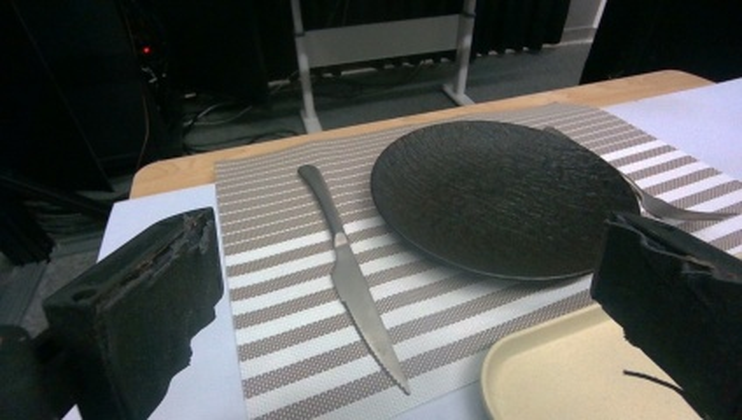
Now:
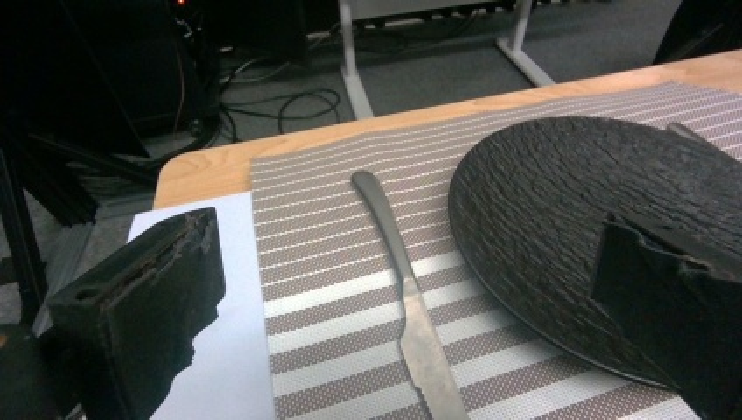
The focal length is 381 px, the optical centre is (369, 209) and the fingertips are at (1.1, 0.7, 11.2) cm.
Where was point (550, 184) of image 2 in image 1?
[450, 167]
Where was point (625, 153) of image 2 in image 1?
[508, 144]
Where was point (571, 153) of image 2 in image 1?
[467, 146]
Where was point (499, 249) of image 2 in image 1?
[409, 209]
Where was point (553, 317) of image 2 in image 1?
[455, 250]
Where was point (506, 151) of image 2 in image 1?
[418, 145]
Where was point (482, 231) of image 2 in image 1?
[396, 199]
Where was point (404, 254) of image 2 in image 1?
[337, 219]
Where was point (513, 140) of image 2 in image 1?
[424, 138]
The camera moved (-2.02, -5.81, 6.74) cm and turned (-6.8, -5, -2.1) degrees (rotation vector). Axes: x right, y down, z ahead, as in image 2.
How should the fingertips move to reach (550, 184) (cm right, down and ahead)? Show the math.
Same point in image 1: (450, 167)
Lens distortion: small
With the camera's turn undone = (450, 167) rotated by (6.8, 5, 2.1) degrees = (490, 123)
Disparity in y = 123 - 184 = -61 px
Pixels from centre = 123 - 209 = -86 px
Depth = (focal length * move down - pixels from centre * move ahead) / disparity = (381 * (-5.81) - (-86) * 6.74) / (-61) = (-2213.61 - (-579.64)) / (-61) = -1633.97 / (-61) = 26.8 cm
Right of the camera = (x - centre x) * depth / focal length = (550 - 369) * 26.8 / 381 = 12.7 cm
Down from the camera = (y - centre y) * depth / focal length = (184 - 209) * 26.8 / 381 = -1.8 cm
Offset = (right, down, depth) - fingertips = (12.7, -1.8, 26.8) - (1.1, 0.7, 11.2) = (11.6, -2.5, 15.6) cm
Between the fingers? no
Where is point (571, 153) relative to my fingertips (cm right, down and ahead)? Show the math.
Same point in image 1: (467, 146)
Lens distortion: small
With the camera's turn undone = (467, 146) rotated by (6.8, 5, 2.1) degrees = (510, 100)
Disparity in x = 510 - 571 = -61 px
Pixels from centre = 510 - 369 = 141 px
Depth = (focal length * move right - pixels from centre * move ahead) / disparity = (381 * (-2.02) - 141 * 6.74) / (-61) = (-769.62 - 950.34) / (-61) = -1719.96 / (-61) = 28.2 cm
Right of the camera ~ 15.1 cm
Down from the camera ~ -4.2 cm
Offset = (right, down, depth) - fingertips = (15.1, -4.2, 28.2) - (1.1, 0.7, 11.2) = (14.0, -4.9, 17.0) cm
Between the fingers? no
